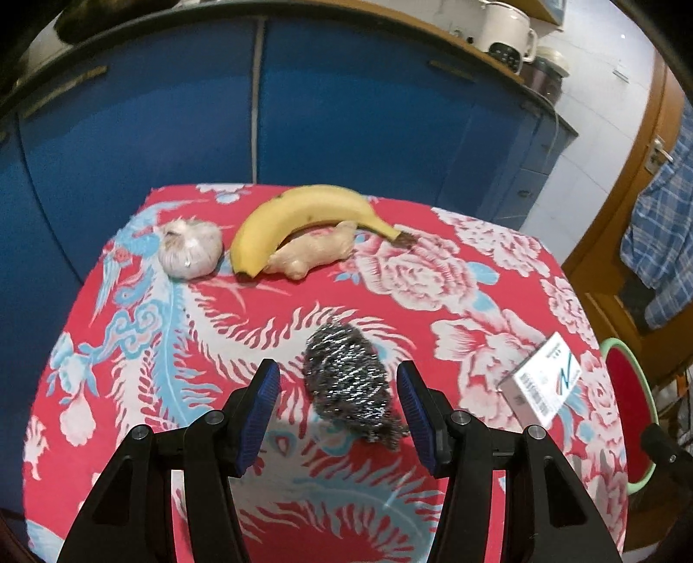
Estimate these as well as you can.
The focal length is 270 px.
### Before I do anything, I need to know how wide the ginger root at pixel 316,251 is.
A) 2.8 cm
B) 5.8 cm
A)

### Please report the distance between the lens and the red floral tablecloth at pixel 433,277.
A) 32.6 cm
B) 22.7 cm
B)

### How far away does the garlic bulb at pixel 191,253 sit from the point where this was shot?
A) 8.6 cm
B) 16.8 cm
B)

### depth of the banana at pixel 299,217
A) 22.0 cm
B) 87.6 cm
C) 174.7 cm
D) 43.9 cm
A)

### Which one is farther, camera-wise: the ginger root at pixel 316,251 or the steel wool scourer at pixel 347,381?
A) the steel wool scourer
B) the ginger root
B)

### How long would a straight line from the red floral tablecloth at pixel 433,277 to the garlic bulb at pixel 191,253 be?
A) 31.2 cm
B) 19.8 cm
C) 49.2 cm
B)

